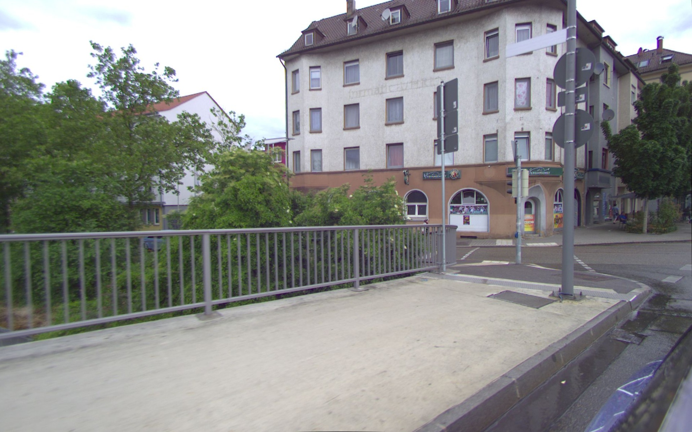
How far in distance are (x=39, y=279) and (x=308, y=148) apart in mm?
18285

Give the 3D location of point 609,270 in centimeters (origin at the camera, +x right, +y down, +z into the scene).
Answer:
(685, 144, 914)

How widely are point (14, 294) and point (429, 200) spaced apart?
22471mm

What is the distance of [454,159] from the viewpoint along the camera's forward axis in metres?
23.5

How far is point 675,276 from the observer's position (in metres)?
8.60

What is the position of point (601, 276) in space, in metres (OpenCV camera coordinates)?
(5.57, 1.33, 7.66)

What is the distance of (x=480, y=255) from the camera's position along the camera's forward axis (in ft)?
45.3

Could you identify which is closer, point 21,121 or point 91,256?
point 91,256

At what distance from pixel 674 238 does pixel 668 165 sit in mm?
5070

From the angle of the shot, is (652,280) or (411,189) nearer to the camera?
(652,280)

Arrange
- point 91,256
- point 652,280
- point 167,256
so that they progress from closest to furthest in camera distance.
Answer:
point 652,280 < point 167,256 < point 91,256

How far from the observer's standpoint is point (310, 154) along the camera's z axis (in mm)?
28027

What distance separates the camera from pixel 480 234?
23044 mm

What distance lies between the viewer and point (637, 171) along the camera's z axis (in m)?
22.8

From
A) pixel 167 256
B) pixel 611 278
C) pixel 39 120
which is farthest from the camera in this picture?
pixel 39 120

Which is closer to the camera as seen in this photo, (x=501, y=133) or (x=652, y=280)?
(x=652, y=280)

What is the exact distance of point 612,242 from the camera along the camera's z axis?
18.6m

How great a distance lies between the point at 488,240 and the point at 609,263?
10012mm

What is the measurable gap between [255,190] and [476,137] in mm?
16693

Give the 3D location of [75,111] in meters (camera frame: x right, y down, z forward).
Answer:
(-15.23, -5.56, 20.47)

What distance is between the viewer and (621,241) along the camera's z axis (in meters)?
18.9

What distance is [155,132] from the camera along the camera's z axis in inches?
776

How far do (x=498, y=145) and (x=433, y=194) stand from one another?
5.09 m
